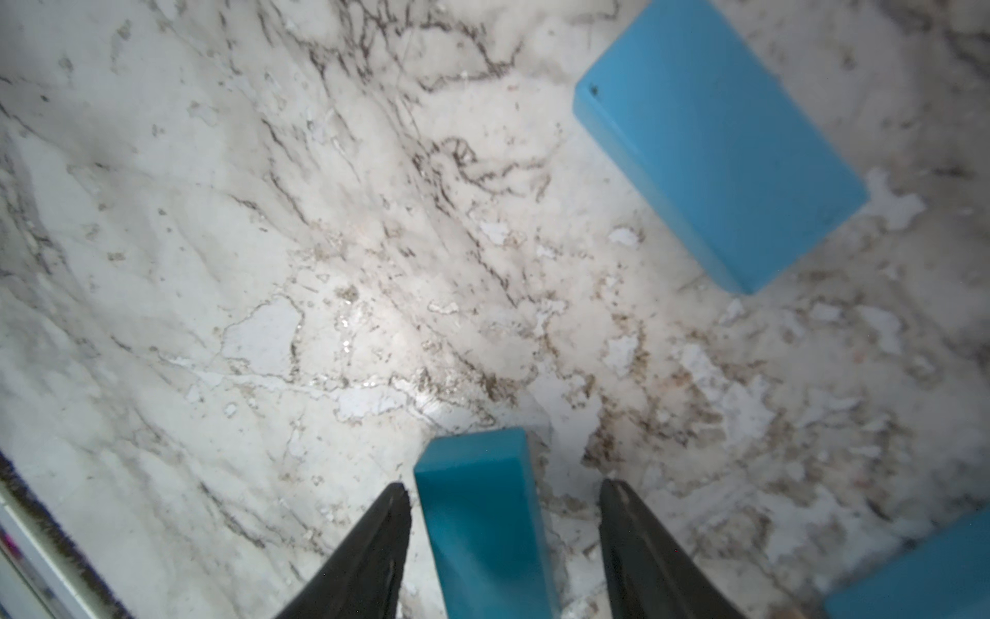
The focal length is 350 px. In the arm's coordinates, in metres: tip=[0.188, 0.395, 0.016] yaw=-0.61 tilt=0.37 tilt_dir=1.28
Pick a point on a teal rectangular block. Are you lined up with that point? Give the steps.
Teal rectangular block: at (482, 525)
Spot straight below the gripper: (499, 505)
Error right in the image ≈ -0.003 m
Error up in the image ≈ -0.002 m
Image right, in the arm's axes = (cos(yaw), sin(yaw)) = (cos(-0.61), sin(-0.61)) = (0.820, -0.573)
Image up, in the arm's axes = (-sin(yaw), cos(yaw)) = (0.573, 0.820)
Move = error right × image right + error up × image up = -0.003 × (0.820, -0.573) + (-0.002) × (0.573, 0.820) = (-0.004, 0.000) m
New position = tip + move = (0.188, 0.395) + (-0.004, 0.000) = (0.184, 0.395) m
Length of the move = √((-0.004)² + 0.000²) = 0.004 m
Lined up (within 0.02 m)? 0.004 < 0.02, so yes
